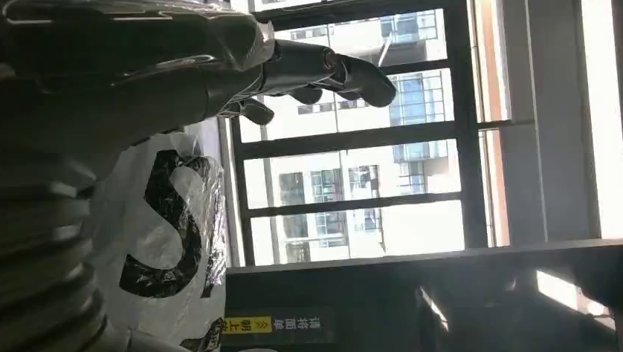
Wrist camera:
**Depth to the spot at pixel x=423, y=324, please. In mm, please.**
408 millimeters

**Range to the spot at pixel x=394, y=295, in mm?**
414 millimeters

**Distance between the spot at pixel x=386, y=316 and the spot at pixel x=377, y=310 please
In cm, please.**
1.5 centimeters

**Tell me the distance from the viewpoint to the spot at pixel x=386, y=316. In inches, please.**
16.2 inches

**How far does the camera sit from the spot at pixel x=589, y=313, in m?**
0.395 meters

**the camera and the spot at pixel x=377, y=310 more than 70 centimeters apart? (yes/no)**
no

